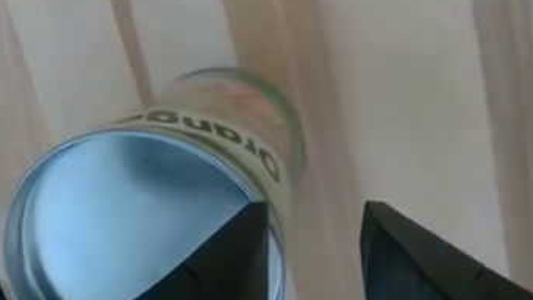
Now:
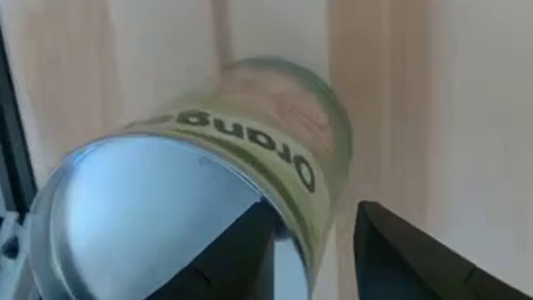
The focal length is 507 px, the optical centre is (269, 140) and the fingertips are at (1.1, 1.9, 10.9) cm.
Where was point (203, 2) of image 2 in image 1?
[114, 37]
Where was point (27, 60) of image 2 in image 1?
out of view
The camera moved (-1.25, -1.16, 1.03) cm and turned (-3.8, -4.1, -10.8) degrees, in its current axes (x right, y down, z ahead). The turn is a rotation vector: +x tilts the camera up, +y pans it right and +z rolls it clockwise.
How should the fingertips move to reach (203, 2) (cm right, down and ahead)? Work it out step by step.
Same point in image 1: (114, 37)
Lens distortion: small
Without the rotation = (114, 37) rotated by (3.8, 4.1, 10.8) degrees = (175, -20)
Parallax in x = 175 − 203 = -28 px
Pixels from centre = 175 − 269 = -94 px
Depth = (focal length × move right − pixels from centre × move ahead) ÷ parallax = (507 × (-1.25) − (-94) × 1.03) ÷ (-28) = (-633.75 − (-96.82)) ÷ (-28) = -536.93 ÷ (-28) = 19.2 cm
Right of the camera = (x − centre x) × depth ÷ focal length = (203 − 269) × 19.2 ÷ 507 = -2.5 cm
Down from the camera = (y − centre y) × depth ÷ focal length = (2 − 140) × 19.2 ÷ 507 = -5.2 cm
From the fingertips = (right, down, depth) − fingertips = (-2.5, -5.2, 19.2) − (1.1, 1.9, 10.9) = (-3.6, -7.1, 8.3) cm
Would the fingertips close on that exact spot? no
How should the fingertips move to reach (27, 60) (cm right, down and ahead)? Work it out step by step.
Same point in image 1: out of view, so can't triangulate
Depth by eye ≈ 22.0 cm
Right of the camera = (x − centre x) × depth ÷ focal length = (27 − 269) × 22.0 ÷ 507 = -10.5 cm
Down from the camera = (y − centre y) × depth ÷ focal length = (60 − 140) × 22.0 ÷ 507 = -3.5 cm
From the fingertips = (right, down, depth) − fingertips = (-10.5, -3.5, 22.0) − (1.1, 1.9, 10.9) = (-11.6, -5.4, 11.1) cm
Would the fingertips close on that exact spot? no
